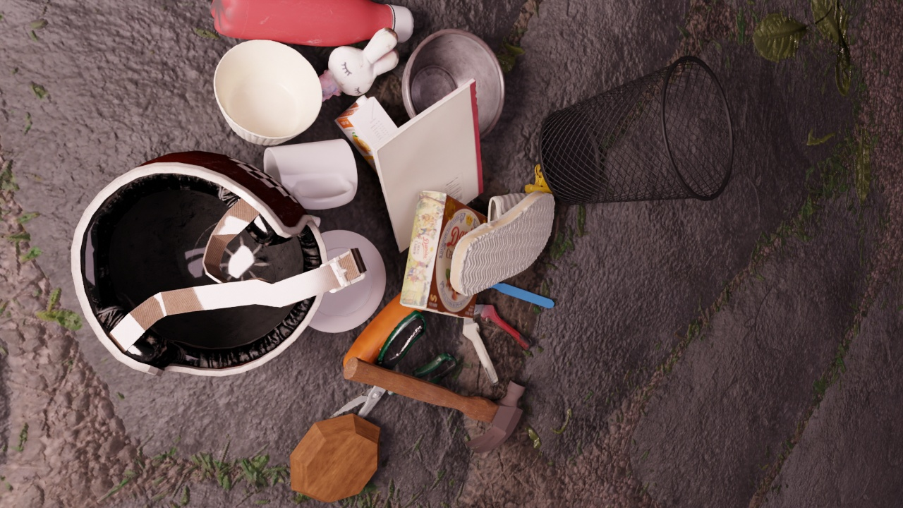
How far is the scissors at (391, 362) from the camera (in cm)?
88.2
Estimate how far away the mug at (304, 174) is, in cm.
75.8
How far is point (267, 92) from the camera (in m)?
0.700
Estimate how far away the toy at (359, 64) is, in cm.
78.8
